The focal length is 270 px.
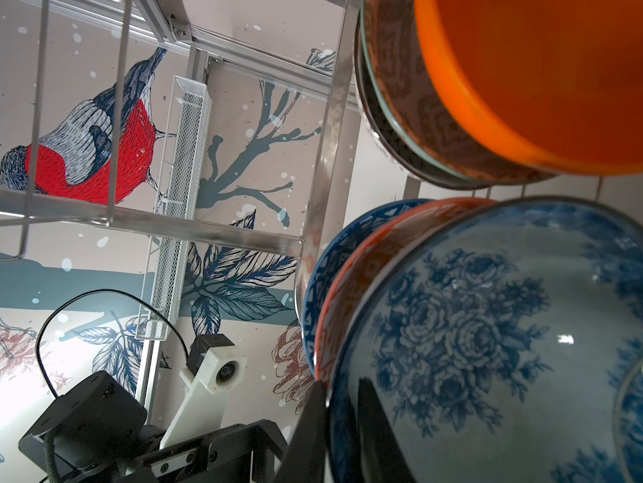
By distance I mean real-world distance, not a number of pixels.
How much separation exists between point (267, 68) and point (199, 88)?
16.3cm

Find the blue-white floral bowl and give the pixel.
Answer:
(478, 342)

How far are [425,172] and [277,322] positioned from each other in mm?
624

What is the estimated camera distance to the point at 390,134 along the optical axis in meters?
0.117

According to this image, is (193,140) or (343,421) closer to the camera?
(343,421)

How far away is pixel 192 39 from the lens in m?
0.555

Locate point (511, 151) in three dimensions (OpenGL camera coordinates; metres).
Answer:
(0.055, 0.024, -0.073)

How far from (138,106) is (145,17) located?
0.162 metres

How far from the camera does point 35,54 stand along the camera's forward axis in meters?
0.540

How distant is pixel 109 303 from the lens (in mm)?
611

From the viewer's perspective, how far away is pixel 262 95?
621mm

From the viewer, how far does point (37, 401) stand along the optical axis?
605 millimetres

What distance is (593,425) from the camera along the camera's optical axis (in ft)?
0.327

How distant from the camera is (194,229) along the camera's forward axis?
0.548ft

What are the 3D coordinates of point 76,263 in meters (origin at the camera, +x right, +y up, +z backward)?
(-0.495, -0.042, -0.592)

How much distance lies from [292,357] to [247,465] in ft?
1.426

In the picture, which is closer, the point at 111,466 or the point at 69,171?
the point at 111,466

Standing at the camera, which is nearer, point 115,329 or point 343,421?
point 343,421
